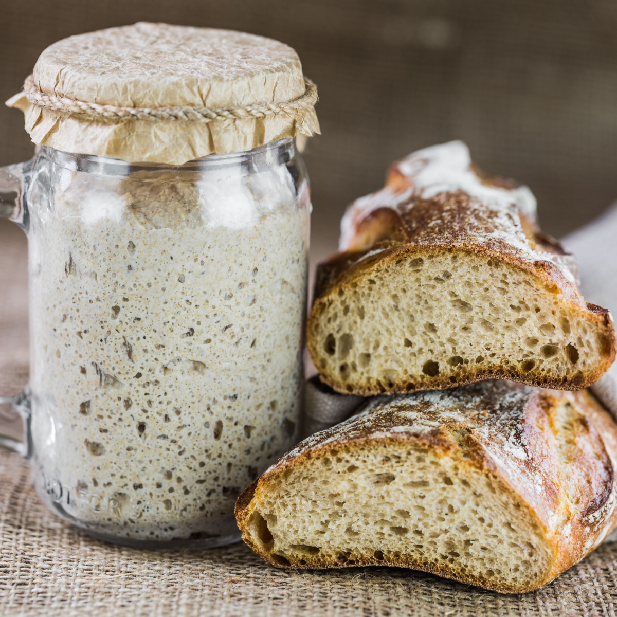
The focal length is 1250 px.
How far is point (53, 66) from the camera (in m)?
0.35
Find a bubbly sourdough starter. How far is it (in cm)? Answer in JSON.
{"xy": [166, 348], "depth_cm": 36.1}
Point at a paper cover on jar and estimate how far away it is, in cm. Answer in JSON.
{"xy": [164, 93], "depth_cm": 33.6}
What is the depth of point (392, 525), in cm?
36.1
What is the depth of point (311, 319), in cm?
39.5
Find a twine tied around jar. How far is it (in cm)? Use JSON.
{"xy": [166, 111], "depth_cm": 33.5}
